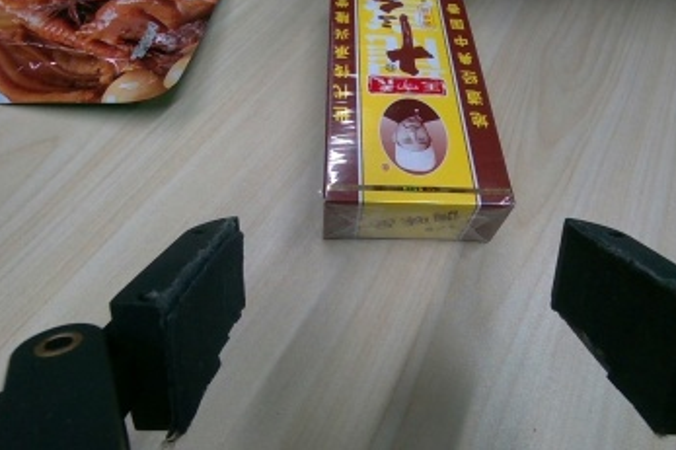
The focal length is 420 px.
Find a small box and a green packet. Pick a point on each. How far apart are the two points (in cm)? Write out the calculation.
Small box: pixel (417, 186), depth ≈ 12.5 cm
Green packet: pixel (57, 41), depth ≈ 16.6 cm
Difference in the image plane ≈ 15.0 cm
Depth difference = 16.6 − 12.5 = 4.1 cm
Straight-line distance = √(difference in the image plane² + depth difference²) = √(15.0² + 4.1²) = 15.6 cm
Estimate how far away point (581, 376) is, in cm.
12.5
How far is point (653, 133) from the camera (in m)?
0.181
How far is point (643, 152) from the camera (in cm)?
17.5
